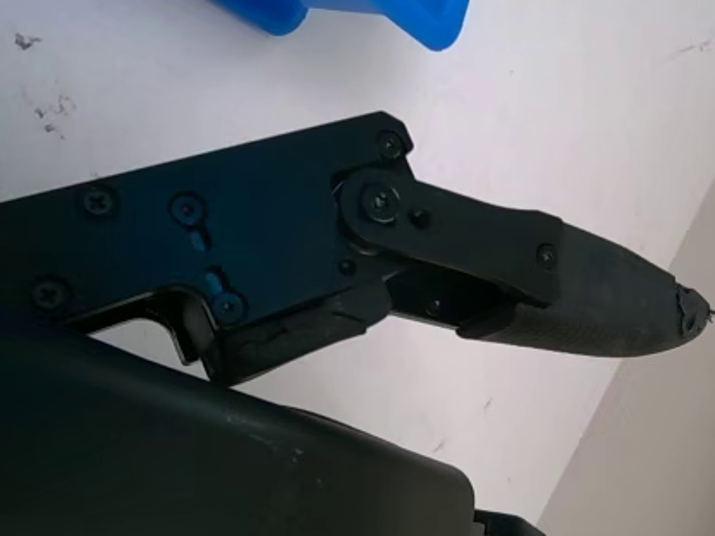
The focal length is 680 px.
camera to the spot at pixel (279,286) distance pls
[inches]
~3.1 in
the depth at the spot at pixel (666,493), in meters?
~0.519 m
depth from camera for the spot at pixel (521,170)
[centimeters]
~36.5 cm
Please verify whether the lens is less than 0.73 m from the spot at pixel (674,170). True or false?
true
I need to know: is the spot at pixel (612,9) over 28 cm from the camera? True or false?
true
